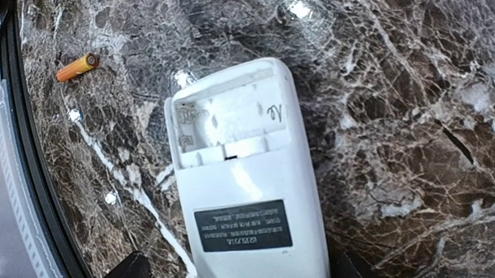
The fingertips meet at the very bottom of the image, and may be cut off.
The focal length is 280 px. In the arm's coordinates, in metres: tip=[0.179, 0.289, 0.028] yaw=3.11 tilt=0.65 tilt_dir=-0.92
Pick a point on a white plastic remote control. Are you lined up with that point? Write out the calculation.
White plastic remote control: pixel (249, 200)
Where the gripper would land if lowered straight down: (244, 267)
Gap right in the image ~ 0.002 m
Gap up in the image ~ 0.027 m
Image right, in the arm's axes = (cos(yaw), sin(yaw)) = (cos(3.11), sin(3.11)) = (-1.000, 0.032)
Image up, in the arm's axes = (-sin(yaw), cos(yaw)) = (-0.032, -1.000)
Move = gap right * image right + gap up * image up = 0.002 * (-1.000, 0.032) + 0.027 * (-0.032, -1.000) = (-0.003, -0.027) m
Target = tip + move = (0.179, 0.289) + (-0.003, -0.027) = (0.176, 0.262) m
Distance to move = sqrt((-0.003)**2 + (-0.027)**2) = 0.027 m
Lined up (within 0.02 m)? 0.027 >= 0.02, so no
